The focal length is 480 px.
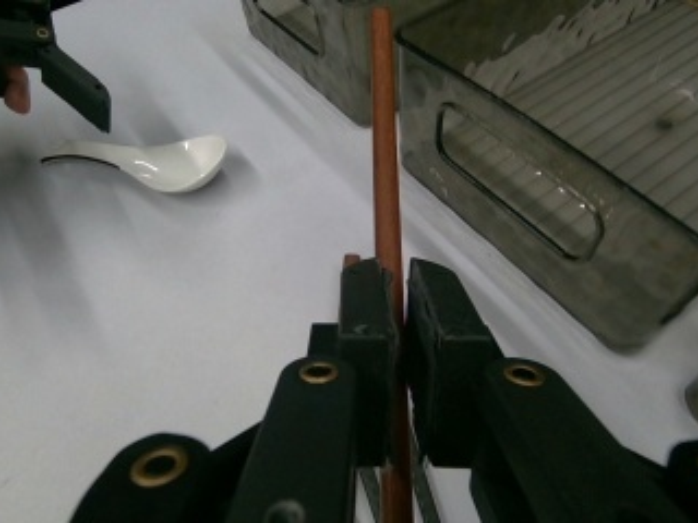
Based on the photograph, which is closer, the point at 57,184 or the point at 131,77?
the point at 57,184

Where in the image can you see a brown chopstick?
(384, 140)

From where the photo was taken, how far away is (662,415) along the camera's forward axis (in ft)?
0.583

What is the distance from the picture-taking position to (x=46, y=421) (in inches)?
7.93

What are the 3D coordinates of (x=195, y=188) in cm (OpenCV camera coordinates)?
(-8.3, -4.0, 25.7)

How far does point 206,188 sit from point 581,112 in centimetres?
21.9

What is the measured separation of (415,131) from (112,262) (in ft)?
0.555

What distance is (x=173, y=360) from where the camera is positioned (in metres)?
0.212

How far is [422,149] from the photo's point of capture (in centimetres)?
23.3

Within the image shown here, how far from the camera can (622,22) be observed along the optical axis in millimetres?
308

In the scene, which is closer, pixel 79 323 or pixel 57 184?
pixel 79 323

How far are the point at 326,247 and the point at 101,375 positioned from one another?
11.8 centimetres

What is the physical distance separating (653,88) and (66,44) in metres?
0.423

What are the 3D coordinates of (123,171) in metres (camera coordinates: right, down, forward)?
(-0.136, -0.055, 0.285)

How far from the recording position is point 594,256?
0.564 ft

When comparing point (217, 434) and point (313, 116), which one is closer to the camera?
point (217, 434)

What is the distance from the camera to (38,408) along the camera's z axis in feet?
0.673

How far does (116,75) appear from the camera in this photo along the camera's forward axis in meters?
0.344

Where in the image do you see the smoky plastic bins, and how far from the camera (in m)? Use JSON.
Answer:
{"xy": [583, 164], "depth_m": 0.153}
